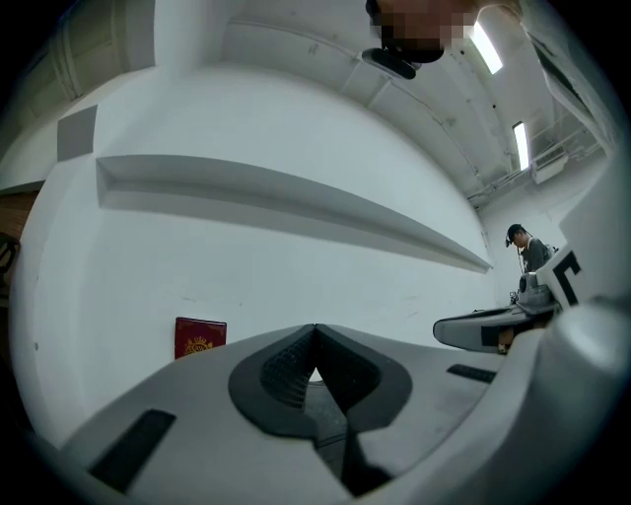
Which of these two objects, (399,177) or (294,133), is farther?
(399,177)

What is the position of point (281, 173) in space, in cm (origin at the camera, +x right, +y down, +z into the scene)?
(-11.4, -27.6, 47.4)

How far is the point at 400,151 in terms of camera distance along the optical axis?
102.5 cm

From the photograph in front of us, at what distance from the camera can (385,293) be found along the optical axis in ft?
2.31

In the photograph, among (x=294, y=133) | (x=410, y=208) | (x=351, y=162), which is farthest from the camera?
(x=410, y=208)

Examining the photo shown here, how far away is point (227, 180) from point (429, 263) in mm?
1334

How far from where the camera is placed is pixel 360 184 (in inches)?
24.09

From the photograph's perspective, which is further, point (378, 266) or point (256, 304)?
point (378, 266)

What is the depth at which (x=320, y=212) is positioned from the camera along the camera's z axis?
673mm

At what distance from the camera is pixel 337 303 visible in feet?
1.93

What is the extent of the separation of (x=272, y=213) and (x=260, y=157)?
217mm

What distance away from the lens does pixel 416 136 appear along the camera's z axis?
61.57 inches

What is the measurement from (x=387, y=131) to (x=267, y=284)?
65.05 inches

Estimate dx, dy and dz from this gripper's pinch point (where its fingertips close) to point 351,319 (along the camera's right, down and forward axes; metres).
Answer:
(0.150, 0.230, 0.482)

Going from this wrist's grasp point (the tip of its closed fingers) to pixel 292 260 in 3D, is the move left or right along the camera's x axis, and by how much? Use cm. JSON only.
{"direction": "left", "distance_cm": 9.2}

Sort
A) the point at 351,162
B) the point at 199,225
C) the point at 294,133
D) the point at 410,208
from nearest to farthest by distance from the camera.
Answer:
1. the point at 199,225
2. the point at 294,133
3. the point at 351,162
4. the point at 410,208

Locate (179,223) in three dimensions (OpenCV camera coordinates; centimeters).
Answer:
(-48.6, -10.6, 42.6)

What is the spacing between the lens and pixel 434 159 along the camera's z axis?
1841 millimetres

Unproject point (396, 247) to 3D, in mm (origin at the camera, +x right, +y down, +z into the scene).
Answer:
(498, -33, 832)

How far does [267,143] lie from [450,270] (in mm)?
1692

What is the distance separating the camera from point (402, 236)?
889mm

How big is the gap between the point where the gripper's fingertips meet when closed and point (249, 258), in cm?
45.8

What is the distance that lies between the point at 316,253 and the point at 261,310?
301 millimetres

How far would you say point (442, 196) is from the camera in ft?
3.82

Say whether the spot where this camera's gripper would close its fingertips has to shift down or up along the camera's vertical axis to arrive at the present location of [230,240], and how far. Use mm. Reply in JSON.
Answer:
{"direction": "up", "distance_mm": 98}

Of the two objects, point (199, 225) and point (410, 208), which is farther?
point (410, 208)

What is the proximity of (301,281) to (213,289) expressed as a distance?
1.011ft
